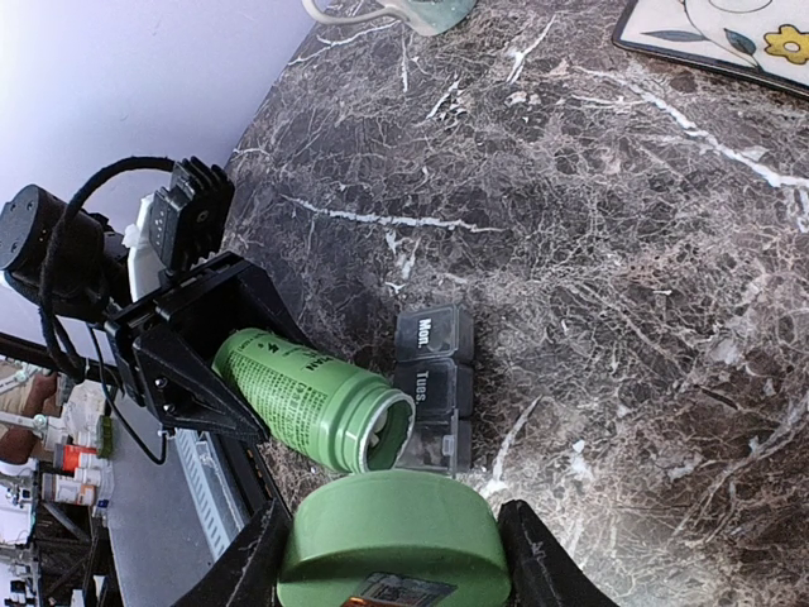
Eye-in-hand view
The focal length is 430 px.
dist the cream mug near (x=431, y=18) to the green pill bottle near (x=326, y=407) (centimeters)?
The vector from the cream mug near (x=431, y=18) to the green pill bottle near (x=326, y=407) has a length of 33.4 centimeters.

